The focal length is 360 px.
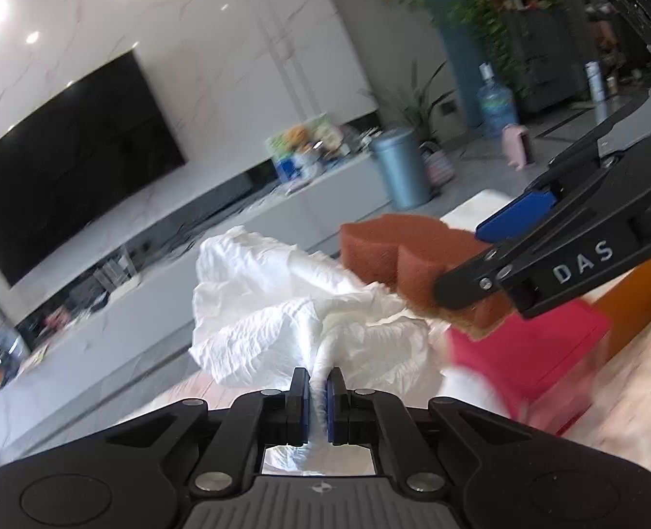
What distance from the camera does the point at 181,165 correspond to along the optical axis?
5.233ft

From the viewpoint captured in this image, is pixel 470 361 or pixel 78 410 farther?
pixel 78 410

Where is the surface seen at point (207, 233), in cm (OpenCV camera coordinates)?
(-59.1, -16.4, 176.0)

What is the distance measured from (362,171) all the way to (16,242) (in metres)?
1.828

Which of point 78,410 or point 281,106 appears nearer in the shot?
point 78,410

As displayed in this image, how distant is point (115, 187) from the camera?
4.851ft

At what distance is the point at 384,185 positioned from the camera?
1909 mm

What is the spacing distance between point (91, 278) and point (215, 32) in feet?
4.672

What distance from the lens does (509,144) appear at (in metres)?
1.754

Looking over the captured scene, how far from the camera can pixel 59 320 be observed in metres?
1.569

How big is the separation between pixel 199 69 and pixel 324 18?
0.777m

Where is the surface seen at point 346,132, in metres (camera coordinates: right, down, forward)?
(0.121, -0.747, 1.959)

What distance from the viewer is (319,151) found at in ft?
6.117

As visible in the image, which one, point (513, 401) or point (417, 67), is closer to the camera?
point (513, 401)

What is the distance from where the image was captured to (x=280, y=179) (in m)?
1.956

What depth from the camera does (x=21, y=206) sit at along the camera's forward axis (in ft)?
4.160

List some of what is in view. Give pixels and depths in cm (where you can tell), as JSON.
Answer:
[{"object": "sponge", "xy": [397, 258]}, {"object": "red box", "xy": [547, 350], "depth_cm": 23.0}, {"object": "crumpled white cloth", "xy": [300, 316]}]

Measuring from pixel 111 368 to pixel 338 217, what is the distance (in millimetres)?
1406
